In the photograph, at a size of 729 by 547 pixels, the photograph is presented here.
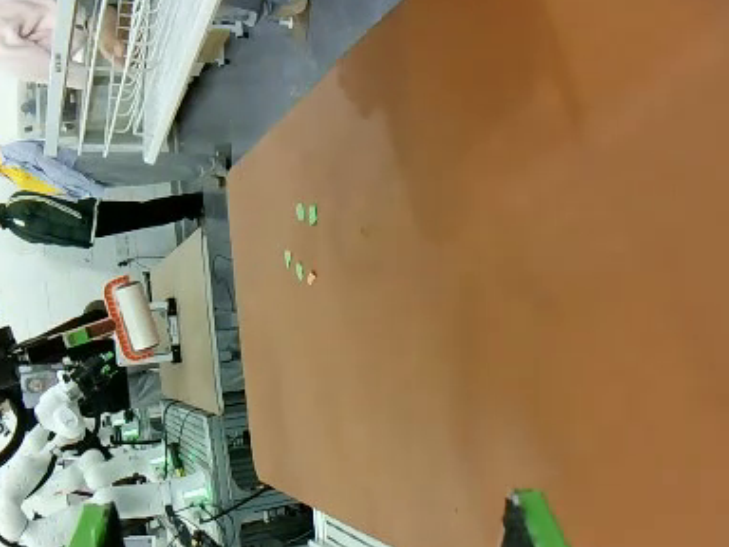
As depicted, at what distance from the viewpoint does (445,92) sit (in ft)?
2.20

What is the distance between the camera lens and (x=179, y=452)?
2.97 m

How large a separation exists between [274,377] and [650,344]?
88.6 centimetres

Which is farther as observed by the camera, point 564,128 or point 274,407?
point 274,407

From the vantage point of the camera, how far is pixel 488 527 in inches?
24.55

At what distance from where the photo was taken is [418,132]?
721mm

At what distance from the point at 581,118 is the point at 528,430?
26.2 centimetres

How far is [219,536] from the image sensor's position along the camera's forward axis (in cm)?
253.2

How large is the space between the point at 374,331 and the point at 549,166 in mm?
371

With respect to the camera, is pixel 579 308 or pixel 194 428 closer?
pixel 579 308

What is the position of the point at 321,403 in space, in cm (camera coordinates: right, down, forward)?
(-6.4, 19.7, 102.8)

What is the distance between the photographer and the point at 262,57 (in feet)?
11.36

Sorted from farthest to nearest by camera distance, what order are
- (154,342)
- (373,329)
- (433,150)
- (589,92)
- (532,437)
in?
(154,342)
(373,329)
(433,150)
(532,437)
(589,92)

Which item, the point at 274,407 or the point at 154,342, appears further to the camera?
the point at 274,407

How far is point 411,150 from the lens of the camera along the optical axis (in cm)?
73.9

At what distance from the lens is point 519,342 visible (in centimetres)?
58.0

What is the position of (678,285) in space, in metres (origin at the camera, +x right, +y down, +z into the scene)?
(0.206, 0.004, 0.419)

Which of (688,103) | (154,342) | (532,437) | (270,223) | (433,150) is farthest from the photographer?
(270,223)

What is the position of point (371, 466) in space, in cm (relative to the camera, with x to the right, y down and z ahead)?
(1.0, 25.1, 87.4)

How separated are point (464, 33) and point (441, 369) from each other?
0.34m

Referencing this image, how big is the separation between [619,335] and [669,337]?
4.7cm

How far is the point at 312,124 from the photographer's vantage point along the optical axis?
1.00 meters

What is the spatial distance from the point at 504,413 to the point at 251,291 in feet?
2.72
